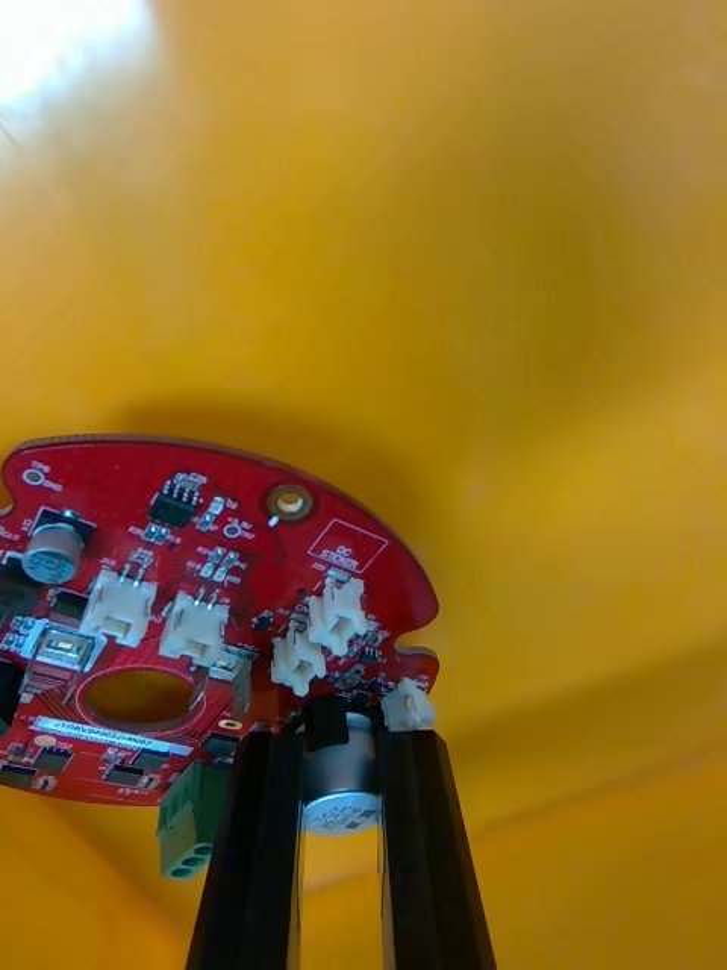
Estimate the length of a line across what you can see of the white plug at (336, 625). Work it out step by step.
Actual size: about 1.1 cm
Opposite edges: (336, 585), (336, 655)
Apparent size = 655 - 585 = 70 px
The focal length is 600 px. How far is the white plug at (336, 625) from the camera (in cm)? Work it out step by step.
Depth = focal length * actual size / apparent size = 600 * 1.1 / 70 = 9.4 cm
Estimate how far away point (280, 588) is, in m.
0.093
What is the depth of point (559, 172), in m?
0.080
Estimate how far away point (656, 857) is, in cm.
13.7
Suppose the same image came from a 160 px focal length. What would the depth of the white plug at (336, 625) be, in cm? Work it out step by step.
Depth = focal length * actual size / apparent size = 160 * 1.1 / 70 = 2.5 cm
